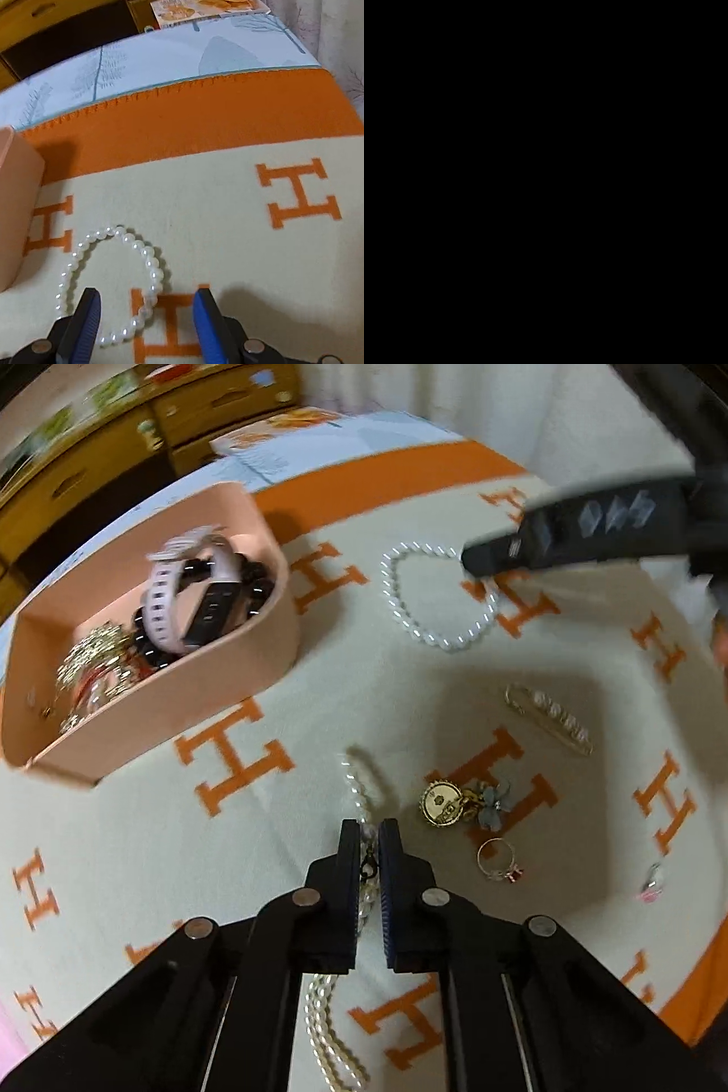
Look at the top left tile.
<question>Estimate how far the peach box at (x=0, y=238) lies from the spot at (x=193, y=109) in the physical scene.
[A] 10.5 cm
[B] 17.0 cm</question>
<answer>[B]</answer>
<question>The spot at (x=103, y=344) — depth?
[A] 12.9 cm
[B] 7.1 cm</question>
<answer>[A]</answer>
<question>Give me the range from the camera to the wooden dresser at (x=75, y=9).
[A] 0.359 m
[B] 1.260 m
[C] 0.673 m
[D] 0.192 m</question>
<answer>[C]</answer>
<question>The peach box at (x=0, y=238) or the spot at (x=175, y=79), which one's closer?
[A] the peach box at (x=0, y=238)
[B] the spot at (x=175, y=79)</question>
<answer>[A]</answer>
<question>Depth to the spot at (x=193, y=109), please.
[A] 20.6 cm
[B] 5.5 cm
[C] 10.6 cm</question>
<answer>[A]</answer>
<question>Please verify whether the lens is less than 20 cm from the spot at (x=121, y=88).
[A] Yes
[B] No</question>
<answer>[B]</answer>
